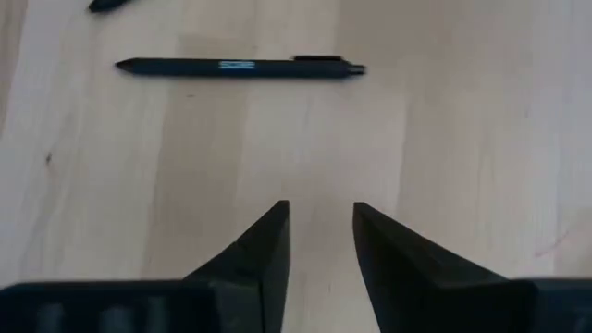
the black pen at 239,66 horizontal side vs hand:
left
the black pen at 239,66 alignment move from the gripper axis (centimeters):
4.3 to the left and 4.9 up
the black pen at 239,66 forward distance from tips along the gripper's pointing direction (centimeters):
8.6
